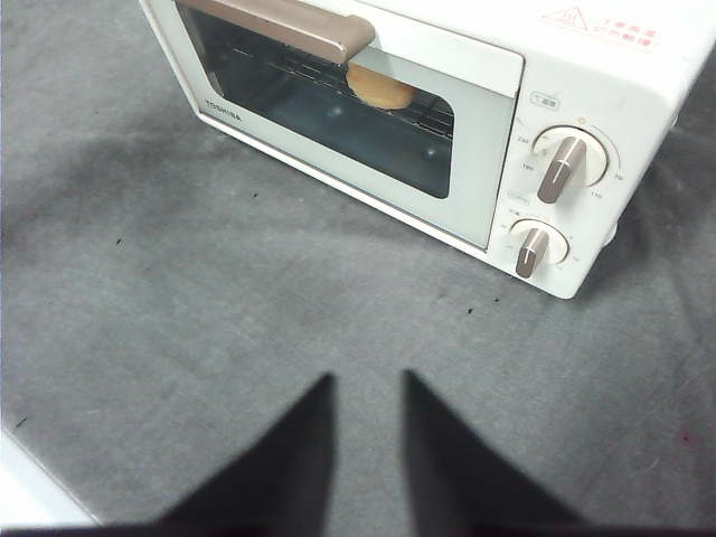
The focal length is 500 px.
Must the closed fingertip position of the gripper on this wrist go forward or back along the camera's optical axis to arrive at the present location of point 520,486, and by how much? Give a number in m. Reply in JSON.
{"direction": "back", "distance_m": 0.049}

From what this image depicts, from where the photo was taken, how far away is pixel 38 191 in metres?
0.477

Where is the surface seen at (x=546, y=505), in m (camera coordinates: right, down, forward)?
(0.025, 0.033, 0.070)

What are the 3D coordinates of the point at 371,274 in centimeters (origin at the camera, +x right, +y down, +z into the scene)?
(0.4, 0.6, 40.1)

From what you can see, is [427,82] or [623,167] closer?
[623,167]

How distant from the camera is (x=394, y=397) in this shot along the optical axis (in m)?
0.349

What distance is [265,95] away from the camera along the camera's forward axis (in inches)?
18.19

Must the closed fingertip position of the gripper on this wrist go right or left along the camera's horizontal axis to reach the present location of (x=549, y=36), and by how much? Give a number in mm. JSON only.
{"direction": "right", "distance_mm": 76}

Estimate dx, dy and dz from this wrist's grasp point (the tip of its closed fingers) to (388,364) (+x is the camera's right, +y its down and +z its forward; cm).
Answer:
(1.5, 4.0, 23.9)

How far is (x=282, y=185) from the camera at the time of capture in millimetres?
457

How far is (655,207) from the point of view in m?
0.412

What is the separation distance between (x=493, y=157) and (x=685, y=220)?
219 millimetres

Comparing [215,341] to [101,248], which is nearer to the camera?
[215,341]

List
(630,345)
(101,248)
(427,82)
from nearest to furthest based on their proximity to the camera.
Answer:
(427,82), (630,345), (101,248)

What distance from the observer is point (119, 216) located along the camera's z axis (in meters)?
0.454

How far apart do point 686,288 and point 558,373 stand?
4.74 inches

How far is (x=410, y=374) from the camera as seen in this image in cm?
35.7

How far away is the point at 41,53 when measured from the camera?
23.37 inches

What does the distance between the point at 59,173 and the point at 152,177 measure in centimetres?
9.5

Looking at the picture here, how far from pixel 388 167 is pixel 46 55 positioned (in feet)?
1.564

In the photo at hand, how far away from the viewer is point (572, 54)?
0.691 ft

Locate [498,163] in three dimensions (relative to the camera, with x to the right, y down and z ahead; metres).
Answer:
(0.074, -0.058, 0.285)

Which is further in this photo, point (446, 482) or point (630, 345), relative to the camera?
point (630, 345)

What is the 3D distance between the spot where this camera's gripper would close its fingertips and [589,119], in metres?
0.172

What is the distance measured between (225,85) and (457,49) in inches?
10.11

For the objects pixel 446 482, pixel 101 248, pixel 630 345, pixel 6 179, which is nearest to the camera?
pixel 446 482

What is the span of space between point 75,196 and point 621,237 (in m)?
0.478
